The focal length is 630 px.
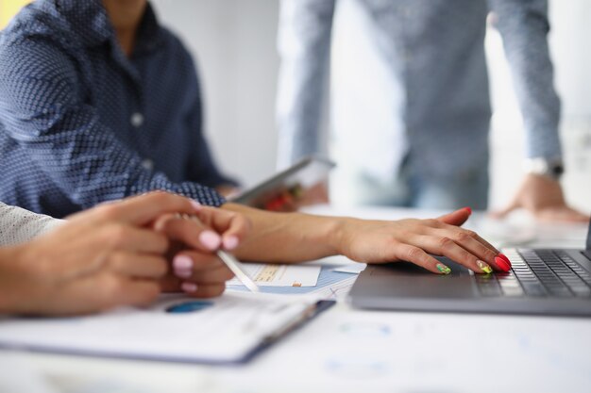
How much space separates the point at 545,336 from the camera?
53cm

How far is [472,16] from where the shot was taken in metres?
1.66

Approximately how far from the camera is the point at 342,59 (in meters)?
1.87

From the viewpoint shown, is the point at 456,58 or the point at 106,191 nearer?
the point at 106,191

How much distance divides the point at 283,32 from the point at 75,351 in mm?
1425

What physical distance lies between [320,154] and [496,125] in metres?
1.98

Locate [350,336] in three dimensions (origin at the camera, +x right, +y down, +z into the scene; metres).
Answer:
(0.05, 0.12, 0.53)

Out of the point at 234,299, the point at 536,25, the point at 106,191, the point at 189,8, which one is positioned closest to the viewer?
the point at 234,299

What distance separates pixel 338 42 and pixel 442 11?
479 mm

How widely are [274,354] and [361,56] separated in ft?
4.62

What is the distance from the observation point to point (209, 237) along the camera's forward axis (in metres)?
0.60

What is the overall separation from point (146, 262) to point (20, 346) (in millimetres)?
125

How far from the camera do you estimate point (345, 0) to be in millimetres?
1756

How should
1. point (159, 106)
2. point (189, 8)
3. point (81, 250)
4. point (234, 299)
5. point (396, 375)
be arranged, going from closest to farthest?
point (396, 375), point (81, 250), point (234, 299), point (159, 106), point (189, 8)

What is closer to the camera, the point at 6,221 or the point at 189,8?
the point at 6,221

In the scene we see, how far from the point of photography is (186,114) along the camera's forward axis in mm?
1407

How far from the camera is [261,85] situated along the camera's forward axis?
11.7ft

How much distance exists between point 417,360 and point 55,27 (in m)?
0.75

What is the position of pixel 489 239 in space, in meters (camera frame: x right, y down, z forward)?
(0.35, 0.08, 1.14)

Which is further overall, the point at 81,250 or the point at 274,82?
the point at 274,82

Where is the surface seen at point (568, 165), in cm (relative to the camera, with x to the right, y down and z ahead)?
(143, -16, 331)

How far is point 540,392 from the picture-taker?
0.42m

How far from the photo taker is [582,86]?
3186 millimetres
